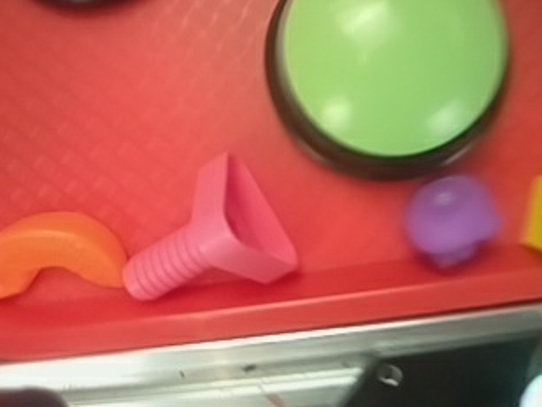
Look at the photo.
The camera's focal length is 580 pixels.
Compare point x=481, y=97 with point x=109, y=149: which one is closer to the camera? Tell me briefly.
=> Point x=481, y=97 sits closer.
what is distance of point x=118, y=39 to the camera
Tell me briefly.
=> 22.5 cm, roughly.
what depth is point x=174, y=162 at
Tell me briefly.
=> About 22.3 cm.
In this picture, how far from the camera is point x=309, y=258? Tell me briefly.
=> Its depth is about 21.6 cm.
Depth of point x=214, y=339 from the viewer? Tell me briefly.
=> Point x=214, y=339 sits about 21.1 cm away.
